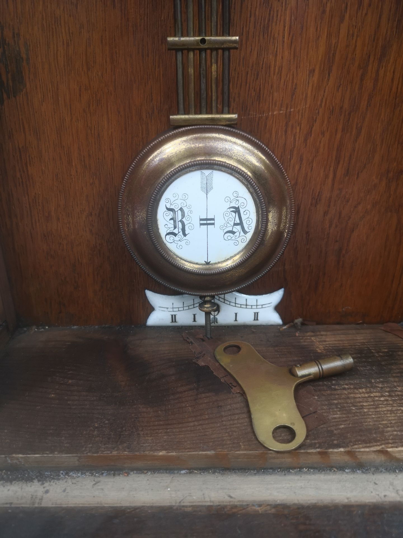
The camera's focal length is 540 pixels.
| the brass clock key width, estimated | 4.0 cm |
